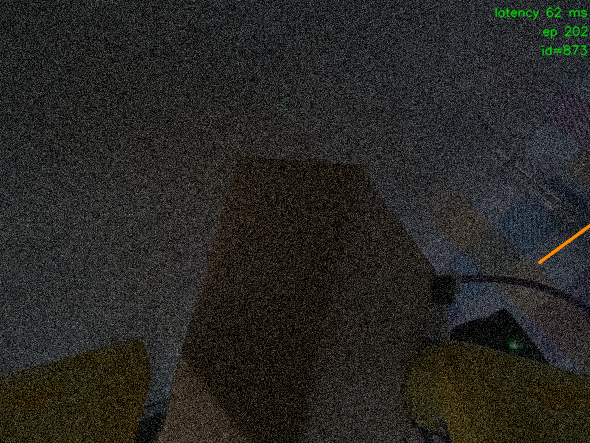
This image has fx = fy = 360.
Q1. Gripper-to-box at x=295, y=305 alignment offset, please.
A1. 1 mm to the right, then 16 mm up

